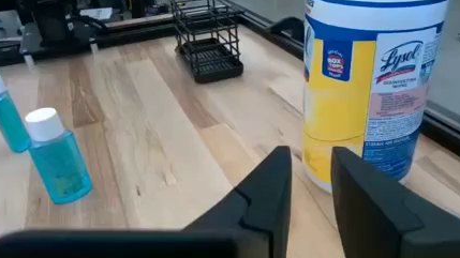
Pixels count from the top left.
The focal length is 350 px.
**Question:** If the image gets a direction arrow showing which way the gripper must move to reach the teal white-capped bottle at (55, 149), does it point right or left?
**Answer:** left

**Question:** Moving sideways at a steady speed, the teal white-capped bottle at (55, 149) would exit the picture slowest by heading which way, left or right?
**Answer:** right

